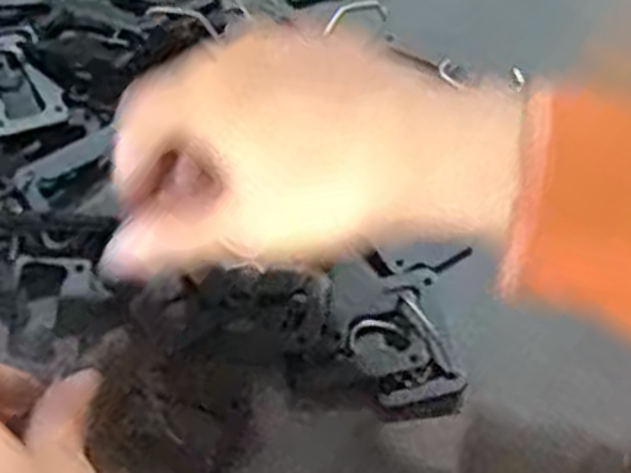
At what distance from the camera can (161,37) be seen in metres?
0.440

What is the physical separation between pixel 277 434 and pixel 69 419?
0.246 ft

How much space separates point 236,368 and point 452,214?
12.8 cm

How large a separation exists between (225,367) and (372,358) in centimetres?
5.4

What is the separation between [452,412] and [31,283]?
6.58 inches

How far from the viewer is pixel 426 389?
0.374 m

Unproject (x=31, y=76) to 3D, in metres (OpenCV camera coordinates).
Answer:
(-0.121, -0.068, 0.441)

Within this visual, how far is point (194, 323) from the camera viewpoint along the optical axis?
0.389 m

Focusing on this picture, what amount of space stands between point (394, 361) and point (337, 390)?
2.3 centimetres

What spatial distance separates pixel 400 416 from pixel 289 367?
44 mm

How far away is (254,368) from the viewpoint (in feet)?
1.248

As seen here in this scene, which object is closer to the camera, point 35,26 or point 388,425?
point 388,425

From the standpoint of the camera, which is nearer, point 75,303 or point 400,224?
point 400,224

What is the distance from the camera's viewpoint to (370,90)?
0.305 metres

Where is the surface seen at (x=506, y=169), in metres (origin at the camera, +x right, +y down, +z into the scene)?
(0.052, -0.018, 0.283)

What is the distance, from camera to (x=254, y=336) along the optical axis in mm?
384

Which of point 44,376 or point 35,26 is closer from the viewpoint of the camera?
point 44,376

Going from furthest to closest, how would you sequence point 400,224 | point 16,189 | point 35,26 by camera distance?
point 35,26, point 16,189, point 400,224

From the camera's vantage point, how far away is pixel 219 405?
0.375 metres

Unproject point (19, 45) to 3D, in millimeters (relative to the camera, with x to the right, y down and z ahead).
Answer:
(-127, -82, 445)

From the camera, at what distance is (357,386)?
37.9 centimetres

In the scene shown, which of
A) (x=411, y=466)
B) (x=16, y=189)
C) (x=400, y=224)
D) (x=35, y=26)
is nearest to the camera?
(x=400, y=224)

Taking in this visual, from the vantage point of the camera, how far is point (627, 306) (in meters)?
0.287
